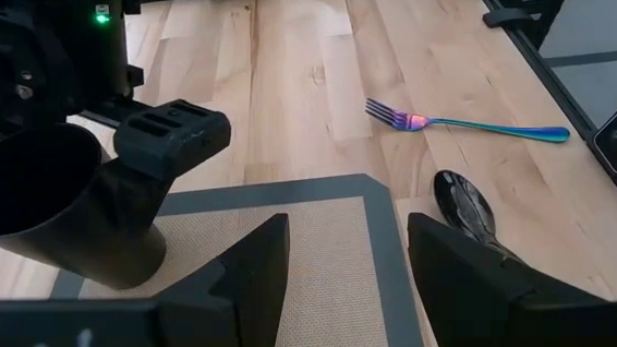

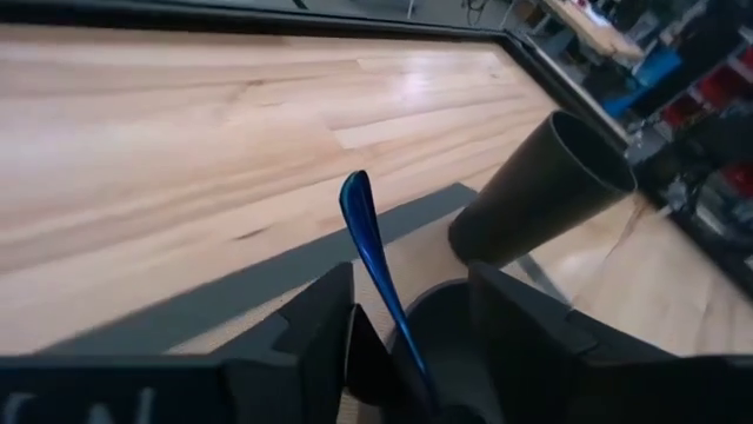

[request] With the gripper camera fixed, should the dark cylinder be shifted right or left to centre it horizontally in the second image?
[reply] Left.
